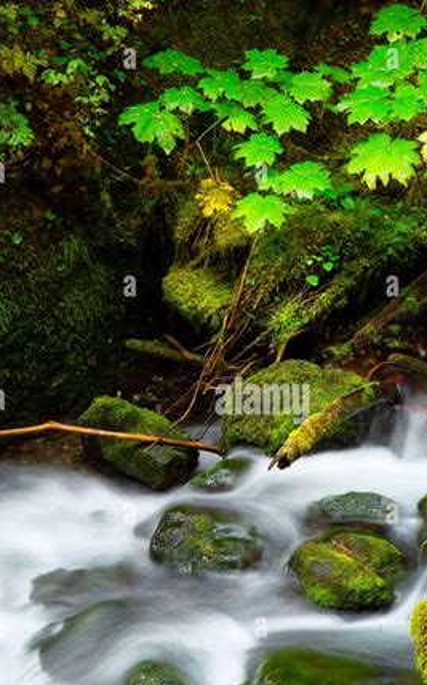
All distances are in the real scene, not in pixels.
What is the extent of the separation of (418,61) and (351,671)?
5.20 m

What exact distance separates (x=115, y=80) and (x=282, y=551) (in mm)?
4899

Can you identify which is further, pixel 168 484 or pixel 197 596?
pixel 168 484

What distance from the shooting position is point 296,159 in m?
9.52

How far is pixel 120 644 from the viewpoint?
579 centimetres

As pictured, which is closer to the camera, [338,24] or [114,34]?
[114,34]

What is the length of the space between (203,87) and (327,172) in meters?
1.33

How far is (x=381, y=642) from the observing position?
18.4ft

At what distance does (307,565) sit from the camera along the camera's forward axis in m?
6.20

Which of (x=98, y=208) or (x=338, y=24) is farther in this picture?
(x=338, y=24)

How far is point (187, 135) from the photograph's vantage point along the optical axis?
31.3 ft

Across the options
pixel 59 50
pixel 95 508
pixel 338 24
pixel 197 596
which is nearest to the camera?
pixel 197 596

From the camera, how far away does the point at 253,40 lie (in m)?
10.2

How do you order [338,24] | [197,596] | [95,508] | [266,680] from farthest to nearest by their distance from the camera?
[338,24]
[95,508]
[197,596]
[266,680]

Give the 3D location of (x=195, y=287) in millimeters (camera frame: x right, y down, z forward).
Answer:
(-157, -497, 8838)

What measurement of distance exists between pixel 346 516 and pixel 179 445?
5.13 feet

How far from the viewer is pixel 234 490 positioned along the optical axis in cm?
731

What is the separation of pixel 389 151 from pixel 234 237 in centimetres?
175

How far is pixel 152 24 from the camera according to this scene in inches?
380

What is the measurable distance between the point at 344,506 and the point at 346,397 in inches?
37.5

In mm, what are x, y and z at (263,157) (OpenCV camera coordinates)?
(406, -1483, 7897)

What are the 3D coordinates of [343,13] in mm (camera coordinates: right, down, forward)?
(1406, -3523, 10647)

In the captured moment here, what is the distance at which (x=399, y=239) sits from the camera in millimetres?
8946
